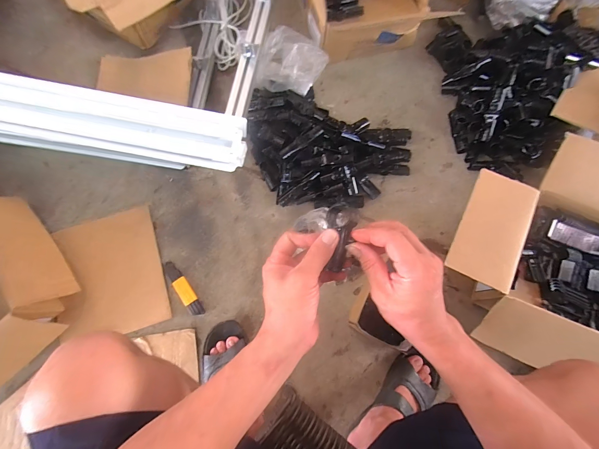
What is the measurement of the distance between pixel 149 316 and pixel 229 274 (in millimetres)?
208

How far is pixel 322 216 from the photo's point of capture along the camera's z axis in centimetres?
75.4

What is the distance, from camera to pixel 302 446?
1.566ft

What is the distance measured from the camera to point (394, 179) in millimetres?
820

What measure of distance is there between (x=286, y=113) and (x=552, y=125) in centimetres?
73.0

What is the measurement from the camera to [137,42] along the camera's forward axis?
908 mm

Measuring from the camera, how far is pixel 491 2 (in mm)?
980

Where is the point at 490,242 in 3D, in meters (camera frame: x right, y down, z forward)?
(0.414, 0.038, 0.631)

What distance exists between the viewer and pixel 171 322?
0.699 metres

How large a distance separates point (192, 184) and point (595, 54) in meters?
1.098

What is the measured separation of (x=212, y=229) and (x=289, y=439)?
0.489 meters

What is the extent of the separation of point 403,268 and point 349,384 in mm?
528

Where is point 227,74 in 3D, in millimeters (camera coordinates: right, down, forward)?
(-224, -469, 909)

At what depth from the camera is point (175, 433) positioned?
0.260 metres

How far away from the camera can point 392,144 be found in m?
0.818

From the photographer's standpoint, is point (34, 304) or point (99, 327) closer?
point (34, 304)

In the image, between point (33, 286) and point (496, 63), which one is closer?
point (33, 286)

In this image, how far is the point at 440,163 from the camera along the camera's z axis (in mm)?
832

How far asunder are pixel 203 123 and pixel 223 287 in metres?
0.389

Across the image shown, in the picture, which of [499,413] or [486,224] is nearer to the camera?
[499,413]

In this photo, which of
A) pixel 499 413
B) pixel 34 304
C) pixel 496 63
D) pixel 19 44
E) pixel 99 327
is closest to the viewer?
pixel 499 413

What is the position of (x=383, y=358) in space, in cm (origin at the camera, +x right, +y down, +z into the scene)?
(19.7, 31.1, 67.9)

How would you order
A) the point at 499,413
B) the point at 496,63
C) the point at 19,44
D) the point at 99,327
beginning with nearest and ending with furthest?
1. the point at 499,413
2. the point at 99,327
3. the point at 496,63
4. the point at 19,44
